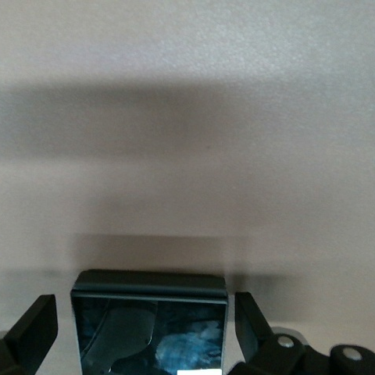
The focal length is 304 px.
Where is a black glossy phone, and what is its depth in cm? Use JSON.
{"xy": [148, 328], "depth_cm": 13.9}
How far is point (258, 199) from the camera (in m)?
0.13
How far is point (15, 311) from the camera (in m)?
0.16
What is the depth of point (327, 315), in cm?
14.7
